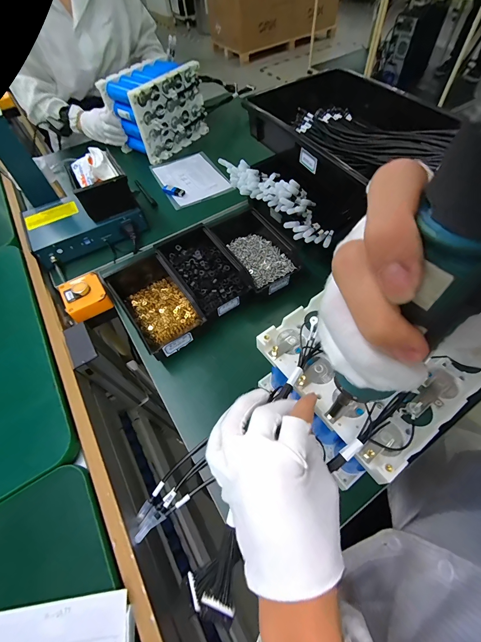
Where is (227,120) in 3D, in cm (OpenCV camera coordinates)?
(-4.5, -69.3, 98.3)

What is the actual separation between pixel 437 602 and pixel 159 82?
1057 mm

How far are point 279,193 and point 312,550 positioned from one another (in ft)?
1.49

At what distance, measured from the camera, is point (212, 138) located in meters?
1.04

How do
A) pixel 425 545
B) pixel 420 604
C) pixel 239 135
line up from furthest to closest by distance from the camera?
1. pixel 239 135
2. pixel 425 545
3. pixel 420 604

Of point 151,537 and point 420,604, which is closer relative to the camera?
point 420,604

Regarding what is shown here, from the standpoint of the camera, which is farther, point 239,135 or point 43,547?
point 239,135

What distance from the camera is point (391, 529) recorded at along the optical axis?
0.39 metres

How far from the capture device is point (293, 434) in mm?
210

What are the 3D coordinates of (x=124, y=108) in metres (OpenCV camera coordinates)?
(-0.309, -0.567, 0.759)

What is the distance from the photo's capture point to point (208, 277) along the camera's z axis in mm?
507

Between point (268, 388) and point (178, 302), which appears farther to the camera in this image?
point (178, 302)

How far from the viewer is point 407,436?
26.0cm

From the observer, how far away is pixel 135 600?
28.7 cm

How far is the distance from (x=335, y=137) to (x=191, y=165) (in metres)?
0.39

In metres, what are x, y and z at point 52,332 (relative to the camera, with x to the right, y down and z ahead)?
(-0.317, 0.020, 0.478)

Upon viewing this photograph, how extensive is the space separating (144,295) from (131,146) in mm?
587

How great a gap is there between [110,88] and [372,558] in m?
1.13

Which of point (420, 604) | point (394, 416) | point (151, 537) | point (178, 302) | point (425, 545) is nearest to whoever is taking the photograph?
point (394, 416)

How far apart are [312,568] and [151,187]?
0.83 meters

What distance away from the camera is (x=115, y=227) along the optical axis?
2.016ft

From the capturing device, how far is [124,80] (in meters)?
0.75

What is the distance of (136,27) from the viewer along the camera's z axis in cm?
88.4
